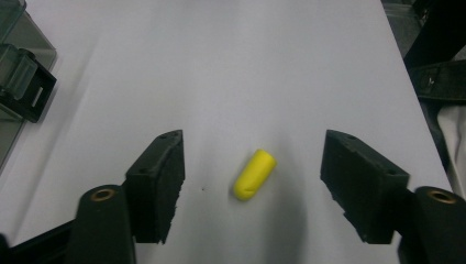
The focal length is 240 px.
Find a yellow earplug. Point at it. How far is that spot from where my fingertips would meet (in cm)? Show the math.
Where the fingertips would meet: pixel (253, 147), depth ≈ 11.4 cm
Yellow earplug: pixel (254, 174), depth ≈ 11.6 cm
Forward = object depth - fingertip depth = 11.6 - 11.4 = 0.2 cm
Right of the fingertips ≈ 0.1 cm
Down from the fingertips ≈ 1.3 cm
Distance = sqrt(forward^2 + right^2 + down^2) = sqrt(0.2^2 + 0.1^2 + 1.3^2) = 1.3 cm
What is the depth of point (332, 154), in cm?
9.0
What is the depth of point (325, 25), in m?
0.178
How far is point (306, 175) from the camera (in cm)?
12.6
